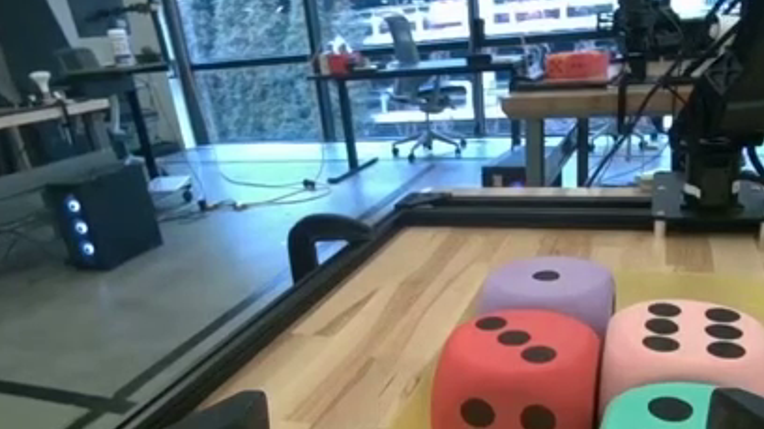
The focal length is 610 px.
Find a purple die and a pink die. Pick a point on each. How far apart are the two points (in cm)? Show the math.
Purple die: pixel (553, 283), depth ≈ 37.3 cm
Pink die: pixel (676, 340), depth ≈ 29.7 cm
Gap in the image plane ≈ 5.6 cm
Depth gap = 37.3 − 29.7 = 7.6 cm
Distance = √(gap in the image plane² + depth gap²) = √(5.6² + 7.6²) = 9.4 cm
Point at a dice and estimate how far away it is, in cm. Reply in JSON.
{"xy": [519, 360], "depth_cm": 29.0}
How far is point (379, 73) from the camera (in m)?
4.463
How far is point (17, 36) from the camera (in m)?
3.371
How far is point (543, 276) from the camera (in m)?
0.384
